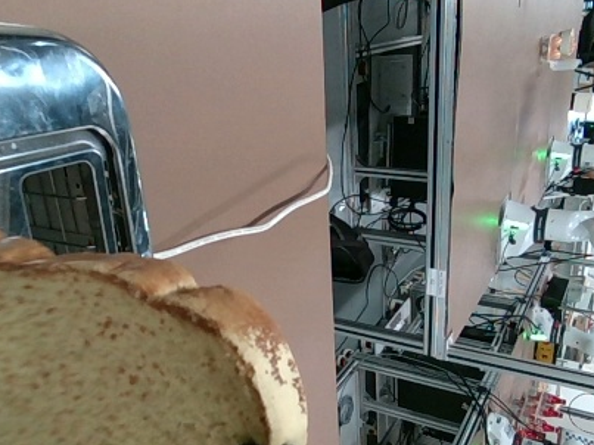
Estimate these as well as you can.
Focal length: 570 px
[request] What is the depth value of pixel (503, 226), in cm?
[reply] Around 194.5 cm.
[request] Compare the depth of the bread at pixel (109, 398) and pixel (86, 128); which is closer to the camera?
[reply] Looks like the bread at pixel (109, 398).
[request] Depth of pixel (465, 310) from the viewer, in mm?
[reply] The camera is 1674 mm from pixel (465, 310).
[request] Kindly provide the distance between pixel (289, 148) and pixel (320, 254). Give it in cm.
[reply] About 18.1 cm apart.
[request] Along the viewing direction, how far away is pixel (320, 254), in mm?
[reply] 841 mm, roughly.
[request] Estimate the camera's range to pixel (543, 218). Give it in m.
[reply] The depth is 1.954 m.
